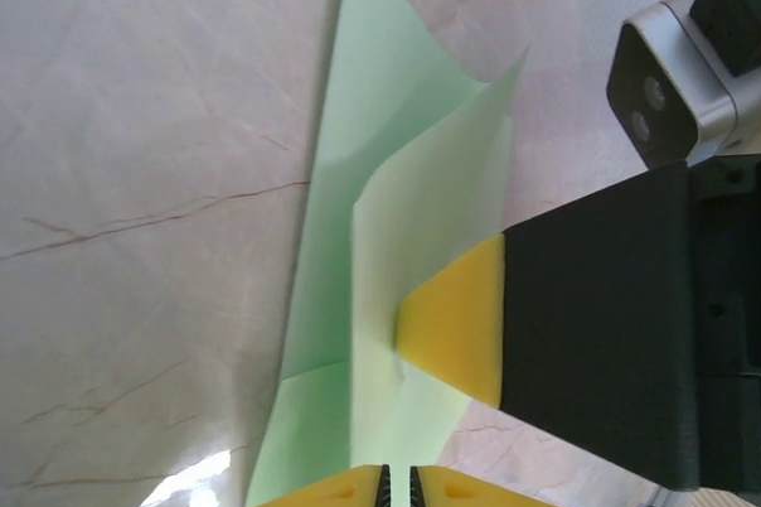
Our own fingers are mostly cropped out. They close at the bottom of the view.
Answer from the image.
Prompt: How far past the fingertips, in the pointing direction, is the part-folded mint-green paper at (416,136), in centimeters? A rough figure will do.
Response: Approximately 8 cm.

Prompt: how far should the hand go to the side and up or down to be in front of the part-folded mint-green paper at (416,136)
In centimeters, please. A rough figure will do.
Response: Right by 1 cm, up by 5 cm.

